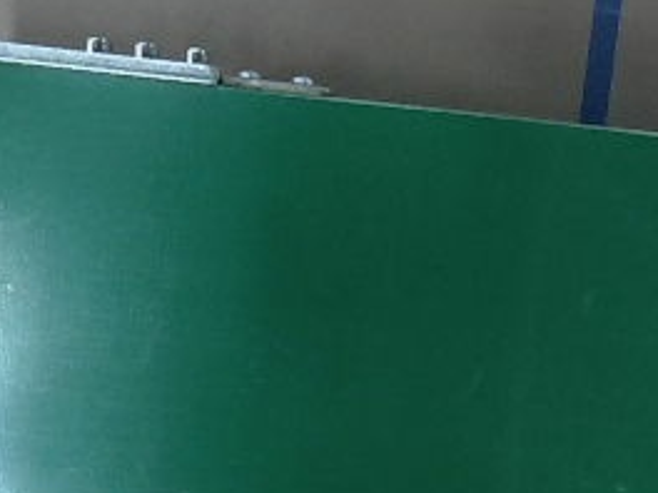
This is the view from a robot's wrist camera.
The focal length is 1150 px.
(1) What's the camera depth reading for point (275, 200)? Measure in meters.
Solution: 0.342 m
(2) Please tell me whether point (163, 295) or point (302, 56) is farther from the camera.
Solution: point (302, 56)
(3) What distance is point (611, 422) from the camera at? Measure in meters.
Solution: 0.355 m
